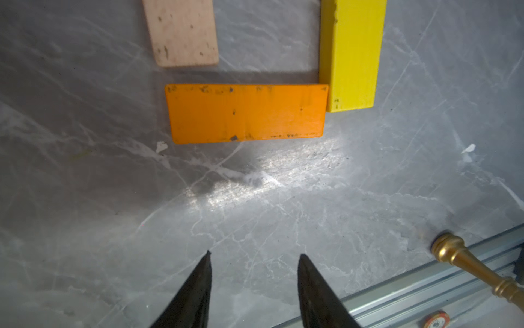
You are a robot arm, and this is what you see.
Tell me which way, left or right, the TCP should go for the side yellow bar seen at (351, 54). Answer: right
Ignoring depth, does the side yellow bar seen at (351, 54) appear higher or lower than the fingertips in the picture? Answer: higher
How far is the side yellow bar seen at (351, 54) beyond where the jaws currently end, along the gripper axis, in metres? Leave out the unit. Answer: 0.052
